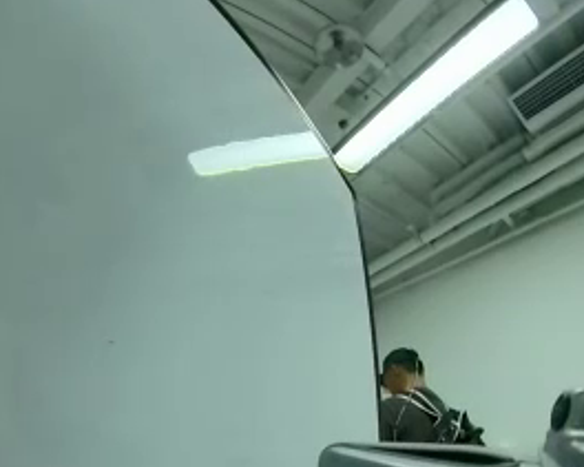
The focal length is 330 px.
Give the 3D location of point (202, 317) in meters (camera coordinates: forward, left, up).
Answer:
(0.208, 0.058, -0.053)

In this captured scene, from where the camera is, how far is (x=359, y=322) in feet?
1.678

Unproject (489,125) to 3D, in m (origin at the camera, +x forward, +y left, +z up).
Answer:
(1.823, -1.075, 0.631)

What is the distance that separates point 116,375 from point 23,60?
17.9cm

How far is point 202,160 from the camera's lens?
270 millimetres

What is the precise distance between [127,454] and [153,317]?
0.077m

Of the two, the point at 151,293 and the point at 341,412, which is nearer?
the point at 151,293

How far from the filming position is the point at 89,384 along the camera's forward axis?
0.121m

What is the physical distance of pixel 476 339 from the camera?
6.456ft

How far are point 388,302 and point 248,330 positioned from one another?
99.87 inches

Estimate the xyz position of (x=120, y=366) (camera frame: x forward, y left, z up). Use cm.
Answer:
(13.9, 8.4, -6.2)

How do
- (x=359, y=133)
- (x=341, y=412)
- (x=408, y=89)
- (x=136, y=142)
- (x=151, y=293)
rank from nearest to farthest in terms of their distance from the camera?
1. (x=151, y=293)
2. (x=136, y=142)
3. (x=341, y=412)
4. (x=408, y=89)
5. (x=359, y=133)

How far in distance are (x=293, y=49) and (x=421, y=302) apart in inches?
71.21

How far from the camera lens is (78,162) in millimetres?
161

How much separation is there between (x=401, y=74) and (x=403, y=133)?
29.5 centimetres

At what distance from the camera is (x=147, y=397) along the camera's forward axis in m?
0.145

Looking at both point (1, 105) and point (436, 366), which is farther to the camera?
point (436, 366)

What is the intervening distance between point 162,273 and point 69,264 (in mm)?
61

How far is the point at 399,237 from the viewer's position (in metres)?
2.612

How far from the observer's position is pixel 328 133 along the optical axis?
1866 millimetres

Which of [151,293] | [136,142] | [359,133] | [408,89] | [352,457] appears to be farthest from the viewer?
[359,133]

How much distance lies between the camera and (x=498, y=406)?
1.672 metres
